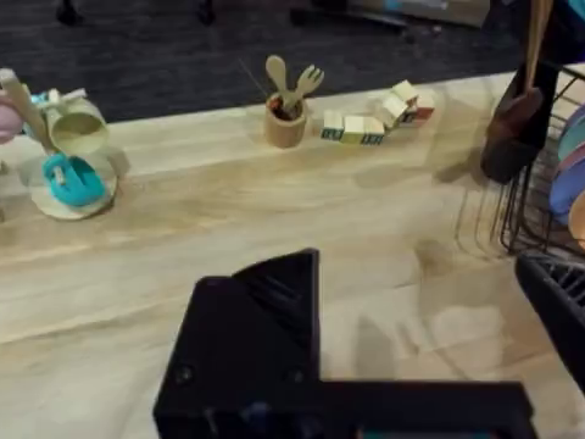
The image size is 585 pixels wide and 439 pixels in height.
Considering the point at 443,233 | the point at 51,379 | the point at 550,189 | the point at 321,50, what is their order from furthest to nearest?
1. the point at 321,50
2. the point at 550,189
3. the point at 443,233
4. the point at 51,379

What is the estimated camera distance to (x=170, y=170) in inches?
24.55

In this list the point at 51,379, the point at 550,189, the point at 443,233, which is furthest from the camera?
the point at 550,189

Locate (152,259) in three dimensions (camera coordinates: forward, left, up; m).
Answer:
(0.573, 0.175, -0.050)

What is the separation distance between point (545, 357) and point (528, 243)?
0.534 feet

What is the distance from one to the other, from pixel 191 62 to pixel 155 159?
4.235ft

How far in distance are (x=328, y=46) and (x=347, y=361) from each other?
1.626 meters

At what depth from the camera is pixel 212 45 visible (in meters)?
1.829

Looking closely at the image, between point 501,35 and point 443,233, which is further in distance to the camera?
point 501,35

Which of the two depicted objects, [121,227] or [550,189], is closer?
[121,227]

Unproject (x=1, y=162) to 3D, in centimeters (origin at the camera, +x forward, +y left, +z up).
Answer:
(59.4, 37.1, 7.2)

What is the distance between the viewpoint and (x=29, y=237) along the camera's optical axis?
1.863 feet

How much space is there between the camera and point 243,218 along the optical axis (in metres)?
0.606

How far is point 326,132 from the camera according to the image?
2.142ft

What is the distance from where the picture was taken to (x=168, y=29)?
184.0cm

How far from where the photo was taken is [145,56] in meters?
1.776

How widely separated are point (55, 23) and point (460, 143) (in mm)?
1733

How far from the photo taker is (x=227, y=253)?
1.921 feet

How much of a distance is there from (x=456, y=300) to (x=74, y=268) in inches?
19.37

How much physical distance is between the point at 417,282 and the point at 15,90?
0.502 metres

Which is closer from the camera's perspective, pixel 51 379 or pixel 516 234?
pixel 51 379

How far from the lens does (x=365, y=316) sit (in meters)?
0.571

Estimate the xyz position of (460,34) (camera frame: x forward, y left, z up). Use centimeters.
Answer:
(200.4, -77.2, 84.9)
